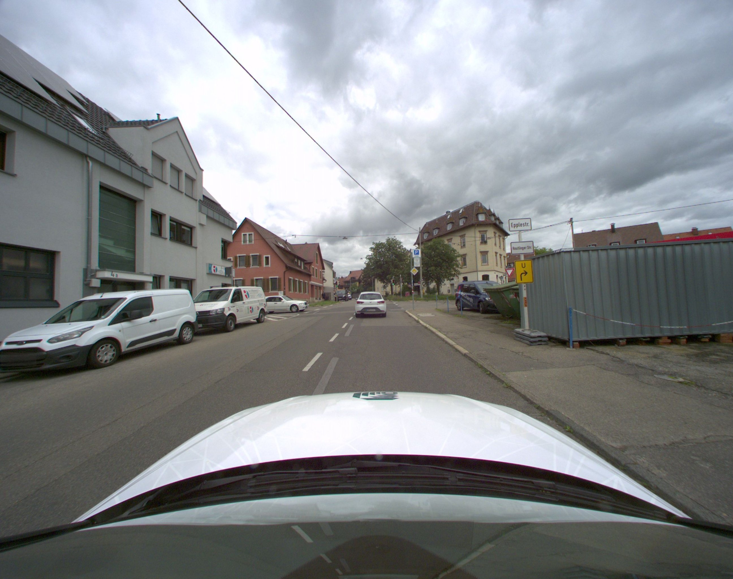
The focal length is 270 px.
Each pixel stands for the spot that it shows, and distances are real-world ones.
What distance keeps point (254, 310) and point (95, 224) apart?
6.62m

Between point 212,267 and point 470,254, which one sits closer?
point 212,267

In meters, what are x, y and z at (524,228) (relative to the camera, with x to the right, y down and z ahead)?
(3.94, -1.50, 7.09)

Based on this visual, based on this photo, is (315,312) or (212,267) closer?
(212,267)

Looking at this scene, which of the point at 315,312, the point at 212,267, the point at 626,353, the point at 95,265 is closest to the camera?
the point at 626,353

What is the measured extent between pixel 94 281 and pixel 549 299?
14.8 m

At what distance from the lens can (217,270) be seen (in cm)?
1768

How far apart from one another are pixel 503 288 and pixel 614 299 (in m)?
4.83

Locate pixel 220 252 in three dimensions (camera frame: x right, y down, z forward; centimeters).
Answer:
(-1015, -231, 1845)

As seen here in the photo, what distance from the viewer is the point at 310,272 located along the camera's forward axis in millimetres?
40584

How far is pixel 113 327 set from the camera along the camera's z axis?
6570mm

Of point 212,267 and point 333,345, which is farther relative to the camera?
point 212,267

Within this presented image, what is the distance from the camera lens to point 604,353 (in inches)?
216

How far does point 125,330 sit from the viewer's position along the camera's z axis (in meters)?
6.83

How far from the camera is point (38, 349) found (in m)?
5.55

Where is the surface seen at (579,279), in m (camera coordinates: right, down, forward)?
(4.65, -0.19, 6.14)

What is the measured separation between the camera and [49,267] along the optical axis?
29.3ft

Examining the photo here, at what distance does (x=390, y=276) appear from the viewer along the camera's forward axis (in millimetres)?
44801

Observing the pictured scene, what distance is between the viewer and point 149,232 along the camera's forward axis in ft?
41.1

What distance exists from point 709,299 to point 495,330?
457 cm

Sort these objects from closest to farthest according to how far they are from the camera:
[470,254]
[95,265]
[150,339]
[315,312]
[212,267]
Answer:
[150,339]
[95,265]
[212,267]
[315,312]
[470,254]

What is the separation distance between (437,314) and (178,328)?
37.7 ft

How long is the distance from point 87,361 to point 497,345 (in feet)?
30.4
